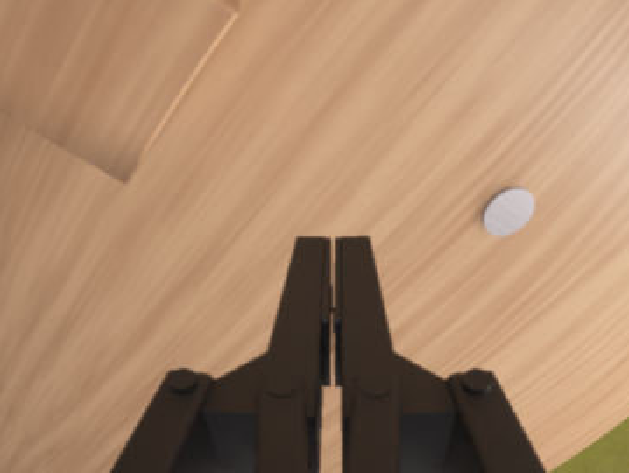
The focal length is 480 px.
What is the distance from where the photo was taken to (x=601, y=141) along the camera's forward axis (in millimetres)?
178

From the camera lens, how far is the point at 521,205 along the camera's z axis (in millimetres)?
190

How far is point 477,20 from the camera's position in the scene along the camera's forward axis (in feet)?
0.462

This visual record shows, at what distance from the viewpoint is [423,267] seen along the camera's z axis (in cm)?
20.6

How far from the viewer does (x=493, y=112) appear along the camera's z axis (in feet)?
0.535

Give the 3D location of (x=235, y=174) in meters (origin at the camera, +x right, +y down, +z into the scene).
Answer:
(-0.028, -0.021, 0.167)

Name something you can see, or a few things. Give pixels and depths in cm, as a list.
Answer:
- cube (98, 27): 8.5 cm
- coin (508, 211): 19.0 cm

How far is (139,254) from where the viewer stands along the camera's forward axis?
0.184 meters

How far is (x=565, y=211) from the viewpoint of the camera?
199mm

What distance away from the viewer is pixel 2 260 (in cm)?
18.0
